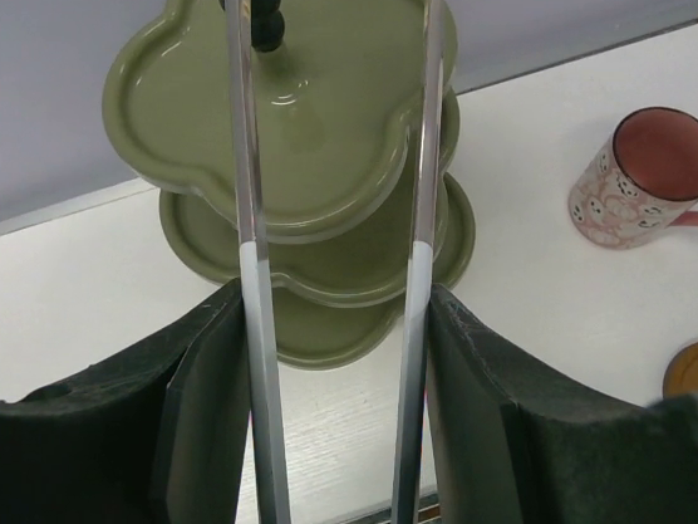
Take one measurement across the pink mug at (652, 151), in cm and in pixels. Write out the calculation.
Physical size ≈ 9.9 cm
Endpoints: (644, 110), (668, 227)
Size in the image = √((668 − 644)² + (227 − 110)²) = 119 px
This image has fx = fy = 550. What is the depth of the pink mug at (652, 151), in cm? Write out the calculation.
Depth = focal length × physical size ÷ size in the image = 550 × 9.9 ÷ 119 = 45.8 cm
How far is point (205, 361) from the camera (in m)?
0.094
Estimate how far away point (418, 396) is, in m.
0.123
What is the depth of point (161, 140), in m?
0.305
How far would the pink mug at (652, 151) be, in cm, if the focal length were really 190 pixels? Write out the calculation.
Depth = focal length × physical size ÷ size in the image = 190 × 9.9 ÷ 119 = 15.8 cm
